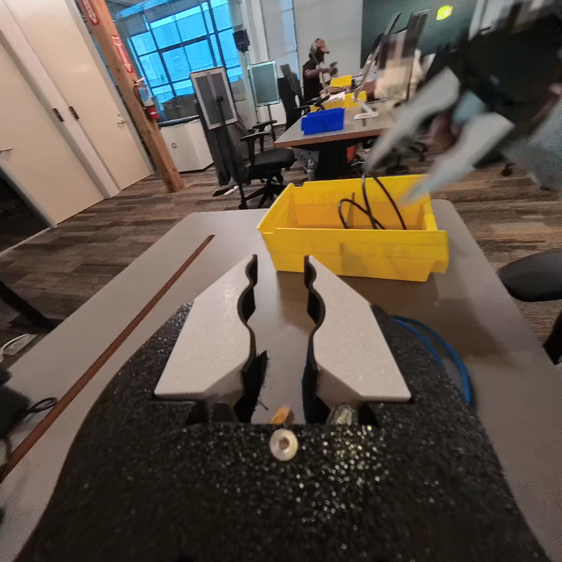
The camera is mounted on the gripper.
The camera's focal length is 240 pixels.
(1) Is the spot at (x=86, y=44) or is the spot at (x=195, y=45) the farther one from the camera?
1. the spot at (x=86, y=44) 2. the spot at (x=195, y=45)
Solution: 2.
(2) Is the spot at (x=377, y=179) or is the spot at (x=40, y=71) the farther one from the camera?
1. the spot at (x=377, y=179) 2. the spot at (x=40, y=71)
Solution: 2.
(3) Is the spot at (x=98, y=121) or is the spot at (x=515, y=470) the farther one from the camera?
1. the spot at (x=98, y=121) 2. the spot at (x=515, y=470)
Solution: 1.
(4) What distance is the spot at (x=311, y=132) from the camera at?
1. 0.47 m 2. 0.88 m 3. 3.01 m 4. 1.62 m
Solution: 4.
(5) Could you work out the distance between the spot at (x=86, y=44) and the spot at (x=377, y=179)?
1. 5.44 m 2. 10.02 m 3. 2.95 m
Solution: 1.
